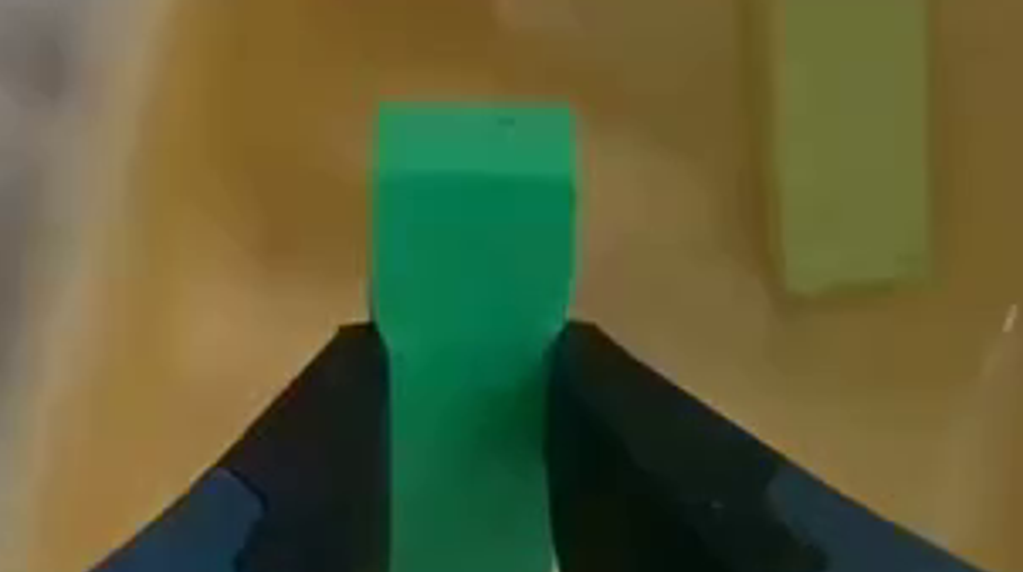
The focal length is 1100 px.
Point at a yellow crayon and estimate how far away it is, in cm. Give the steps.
Position in the image: (845, 110)
Edge pixels: (769, 106), (928, 99)
Apparent size = sqrt((928 - 769)^2 + (106 - 99)^2) = 159 px
True size: about 2.2 cm
Depth = focal length * true size / apparent size = 1100 * 2.2 / 159 = 15.2 cm
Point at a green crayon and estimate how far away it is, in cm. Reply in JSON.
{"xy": [472, 326], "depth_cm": 10.3}
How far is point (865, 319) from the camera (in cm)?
15.5
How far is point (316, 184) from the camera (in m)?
0.148
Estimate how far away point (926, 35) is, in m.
0.146
